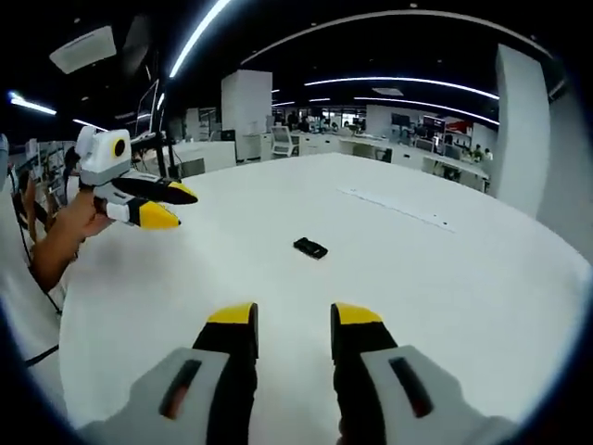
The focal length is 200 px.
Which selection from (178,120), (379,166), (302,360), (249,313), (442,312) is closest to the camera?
(249,313)

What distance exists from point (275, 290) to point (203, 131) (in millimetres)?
5986

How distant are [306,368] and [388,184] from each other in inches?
21.08

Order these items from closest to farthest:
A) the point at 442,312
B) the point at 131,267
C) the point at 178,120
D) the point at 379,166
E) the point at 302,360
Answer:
the point at 302,360 < the point at 442,312 < the point at 131,267 < the point at 379,166 < the point at 178,120

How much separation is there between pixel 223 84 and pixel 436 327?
19.332 feet

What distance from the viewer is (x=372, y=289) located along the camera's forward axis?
0.188 metres

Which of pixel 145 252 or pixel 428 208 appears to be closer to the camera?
pixel 145 252

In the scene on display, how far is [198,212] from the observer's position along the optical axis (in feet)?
1.147

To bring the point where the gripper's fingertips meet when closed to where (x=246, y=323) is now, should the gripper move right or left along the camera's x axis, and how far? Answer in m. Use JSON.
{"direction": "left", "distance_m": 0.036}

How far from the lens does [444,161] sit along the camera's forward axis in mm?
1716

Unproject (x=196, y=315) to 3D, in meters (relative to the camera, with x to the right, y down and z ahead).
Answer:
(-0.094, 0.088, 0.152)

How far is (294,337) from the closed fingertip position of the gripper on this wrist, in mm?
44

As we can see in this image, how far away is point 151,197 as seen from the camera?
0.220 m

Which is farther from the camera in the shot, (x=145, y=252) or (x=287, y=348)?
(x=145, y=252)

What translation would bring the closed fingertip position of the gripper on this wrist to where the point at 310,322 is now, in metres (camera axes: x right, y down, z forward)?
(0.001, 0.032, 0.029)

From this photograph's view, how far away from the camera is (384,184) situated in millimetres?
517

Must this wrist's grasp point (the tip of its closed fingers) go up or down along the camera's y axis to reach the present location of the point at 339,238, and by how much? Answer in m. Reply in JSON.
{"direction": "up", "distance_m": 0.033}

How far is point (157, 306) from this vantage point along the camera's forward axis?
0.499 ft

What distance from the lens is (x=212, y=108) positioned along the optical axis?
4.635m

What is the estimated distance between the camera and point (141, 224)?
0.175m

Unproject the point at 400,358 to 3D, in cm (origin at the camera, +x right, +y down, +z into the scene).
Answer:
(3.7, 4.8, 4.9)

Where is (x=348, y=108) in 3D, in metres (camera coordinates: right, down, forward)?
(1.574, -3.414, 5.000)

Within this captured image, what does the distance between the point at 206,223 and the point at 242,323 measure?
26.2 centimetres

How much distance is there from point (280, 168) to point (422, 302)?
0.609 metres

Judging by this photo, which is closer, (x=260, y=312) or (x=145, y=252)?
(x=260, y=312)

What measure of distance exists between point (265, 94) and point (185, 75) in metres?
2.262

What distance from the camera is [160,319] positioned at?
5.47 inches
